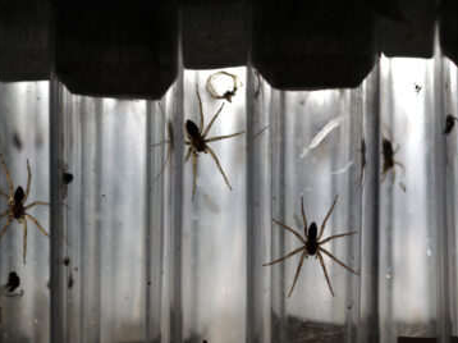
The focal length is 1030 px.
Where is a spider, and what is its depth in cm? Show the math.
Pixel: (202, 142)
Endpoints: (193, 200), (198, 87)
Apparent span = sqrt((198 - 193)^2 + (200 - 87)^2) = 113 px
Real span: about 1.9 cm
Distance = focal length * real span / apparent span = 1030 * 1.9 / 113 = 17.3 cm
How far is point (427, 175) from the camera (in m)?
0.176
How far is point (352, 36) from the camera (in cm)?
16.9
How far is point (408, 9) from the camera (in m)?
0.172
